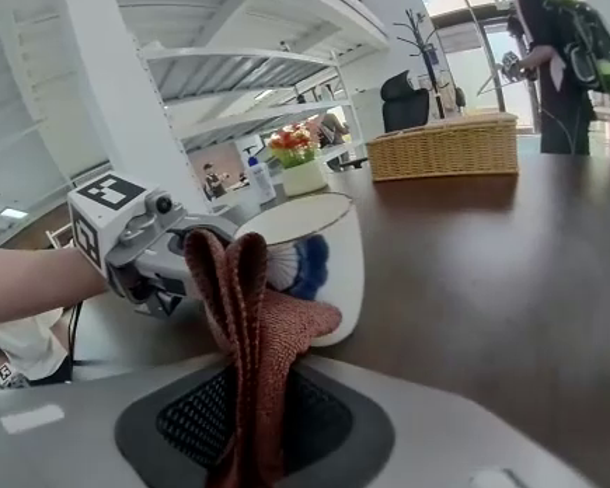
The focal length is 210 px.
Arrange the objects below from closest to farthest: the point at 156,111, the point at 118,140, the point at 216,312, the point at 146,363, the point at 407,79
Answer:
the point at 216,312, the point at 146,363, the point at 118,140, the point at 156,111, the point at 407,79

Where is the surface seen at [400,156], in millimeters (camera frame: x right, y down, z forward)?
(205, -183, 425)

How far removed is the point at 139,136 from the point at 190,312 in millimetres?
777

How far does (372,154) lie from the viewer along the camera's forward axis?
0.460m

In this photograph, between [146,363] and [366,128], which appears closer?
[146,363]

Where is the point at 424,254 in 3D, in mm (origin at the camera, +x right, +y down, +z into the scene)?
(123, 10, 210)

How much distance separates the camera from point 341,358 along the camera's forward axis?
0.439ft

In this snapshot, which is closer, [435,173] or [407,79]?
[435,173]

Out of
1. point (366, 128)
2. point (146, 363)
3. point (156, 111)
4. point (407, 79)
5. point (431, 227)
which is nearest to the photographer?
point (146, 363)

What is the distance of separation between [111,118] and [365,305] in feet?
3.108

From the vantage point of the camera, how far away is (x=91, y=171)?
3.311 metres

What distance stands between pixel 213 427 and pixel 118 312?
1.140 feet

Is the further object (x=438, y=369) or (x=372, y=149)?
(x=372, y=149)

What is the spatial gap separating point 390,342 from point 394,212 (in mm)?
229

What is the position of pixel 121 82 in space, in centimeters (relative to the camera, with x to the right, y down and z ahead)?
(-66.5, -63.9, 50.0)

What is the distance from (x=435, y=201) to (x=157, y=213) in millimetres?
374

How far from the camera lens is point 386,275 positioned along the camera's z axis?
0.653ft

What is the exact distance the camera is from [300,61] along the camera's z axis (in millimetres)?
1542

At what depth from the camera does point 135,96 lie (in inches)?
21.87

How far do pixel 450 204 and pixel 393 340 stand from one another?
25.0 cm

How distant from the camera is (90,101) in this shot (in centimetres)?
47.7

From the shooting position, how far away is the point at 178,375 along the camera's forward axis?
64 mm

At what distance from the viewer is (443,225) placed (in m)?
0.248
